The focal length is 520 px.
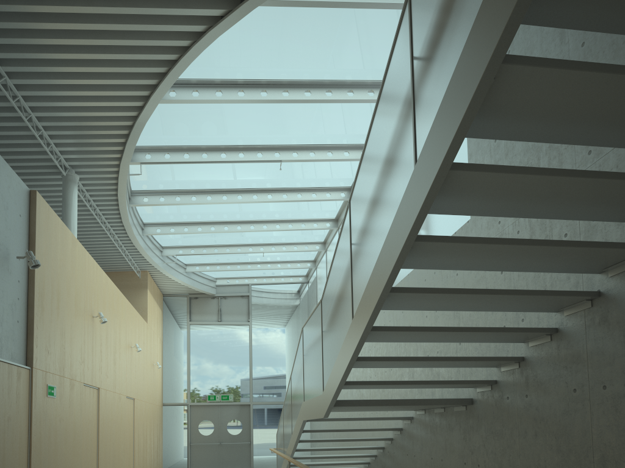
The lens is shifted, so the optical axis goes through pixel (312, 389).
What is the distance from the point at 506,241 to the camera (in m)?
2.91

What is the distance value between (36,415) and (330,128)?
20.0ft

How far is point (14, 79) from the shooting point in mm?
5716

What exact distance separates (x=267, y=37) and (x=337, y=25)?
82 cm

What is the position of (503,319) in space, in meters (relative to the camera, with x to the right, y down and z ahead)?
(1.76, -0.65, 4.78)

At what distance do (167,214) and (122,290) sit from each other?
325 centimetres

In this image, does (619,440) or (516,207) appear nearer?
(516,207)

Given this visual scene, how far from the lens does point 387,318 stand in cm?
841

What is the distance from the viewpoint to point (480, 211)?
9.30 feet

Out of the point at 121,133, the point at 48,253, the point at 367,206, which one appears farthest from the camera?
the point at 121,133

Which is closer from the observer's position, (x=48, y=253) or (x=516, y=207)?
(x=516, y=207)

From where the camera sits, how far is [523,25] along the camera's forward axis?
4.40 metres

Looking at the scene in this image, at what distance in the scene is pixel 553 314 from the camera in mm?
4036

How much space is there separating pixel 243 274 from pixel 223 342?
2289mm

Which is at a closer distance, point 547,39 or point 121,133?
point 547,39

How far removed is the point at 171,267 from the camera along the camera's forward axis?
1418 centimetres

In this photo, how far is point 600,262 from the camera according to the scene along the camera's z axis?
3.28 metres

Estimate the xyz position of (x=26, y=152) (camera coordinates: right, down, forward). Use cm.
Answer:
(-405, -335, 734)

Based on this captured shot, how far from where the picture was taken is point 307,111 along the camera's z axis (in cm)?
772

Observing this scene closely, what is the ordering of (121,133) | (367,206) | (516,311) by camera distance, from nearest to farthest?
(367,206) < (516,311) < (121,133)

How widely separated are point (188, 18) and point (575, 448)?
5.37 metres

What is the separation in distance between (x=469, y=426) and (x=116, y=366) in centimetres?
707

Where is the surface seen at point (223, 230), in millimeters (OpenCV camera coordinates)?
(-2060, -3654, 11949)
